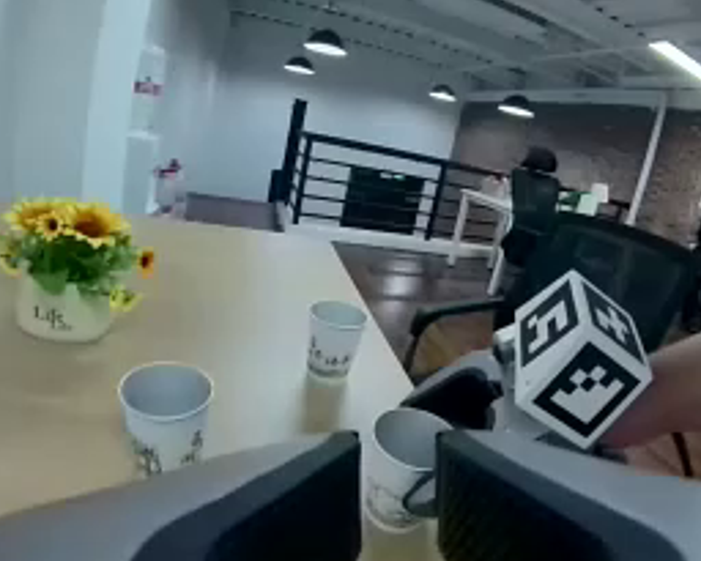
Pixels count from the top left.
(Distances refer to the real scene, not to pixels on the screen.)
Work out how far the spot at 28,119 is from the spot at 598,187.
approx. 390.2 cm
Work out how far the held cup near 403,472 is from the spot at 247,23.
approx. 547.2 cm
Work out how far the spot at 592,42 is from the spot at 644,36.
approx. 54.6 cm
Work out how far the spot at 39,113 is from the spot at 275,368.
approx. 119.4 cm
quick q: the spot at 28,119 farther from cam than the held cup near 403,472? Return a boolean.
true
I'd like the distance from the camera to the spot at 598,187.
approx. 324.0 cm
